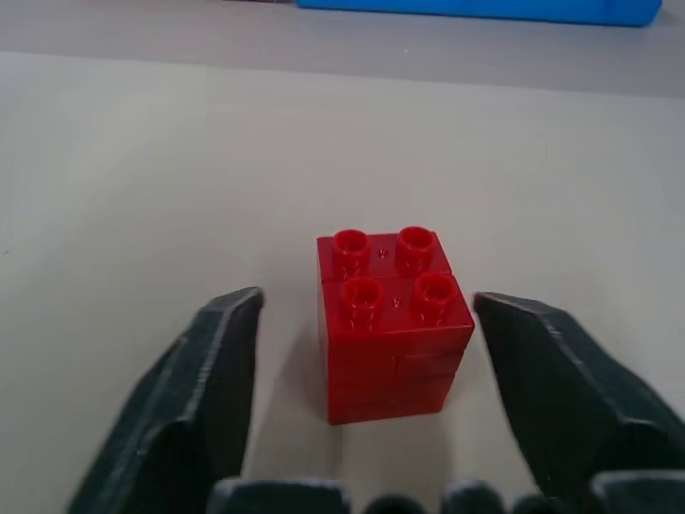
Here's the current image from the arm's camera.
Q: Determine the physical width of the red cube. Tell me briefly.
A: Somewhere near 3.1cm.
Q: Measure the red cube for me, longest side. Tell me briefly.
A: Roughly 4.8cm.
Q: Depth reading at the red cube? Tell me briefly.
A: Close to 8.8cm.
